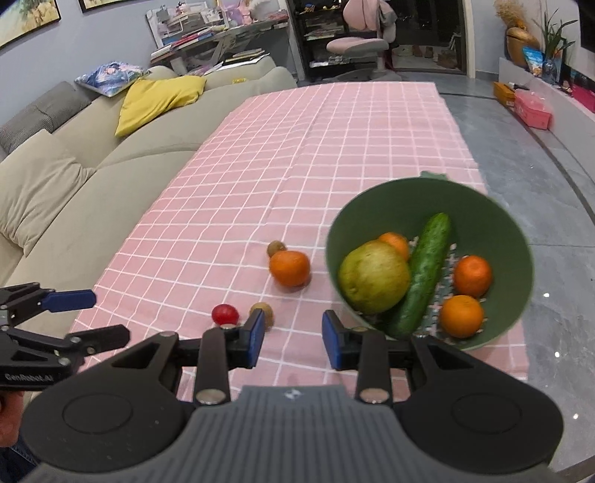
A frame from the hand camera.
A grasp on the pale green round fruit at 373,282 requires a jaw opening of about 5.7 cm.
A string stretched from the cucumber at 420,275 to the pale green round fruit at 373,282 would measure 6.9 cm.
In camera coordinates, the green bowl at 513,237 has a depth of 20.7 cm.
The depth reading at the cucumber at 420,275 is 24.5 cm.
